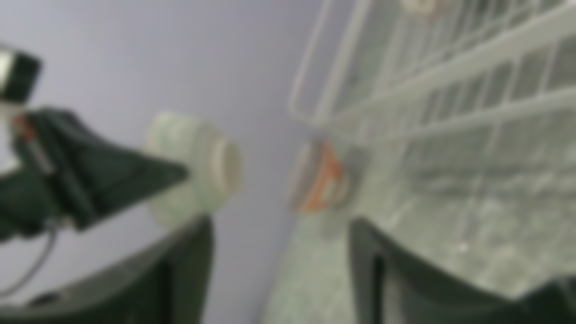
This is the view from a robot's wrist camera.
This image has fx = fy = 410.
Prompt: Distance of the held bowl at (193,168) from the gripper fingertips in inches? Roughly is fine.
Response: 9

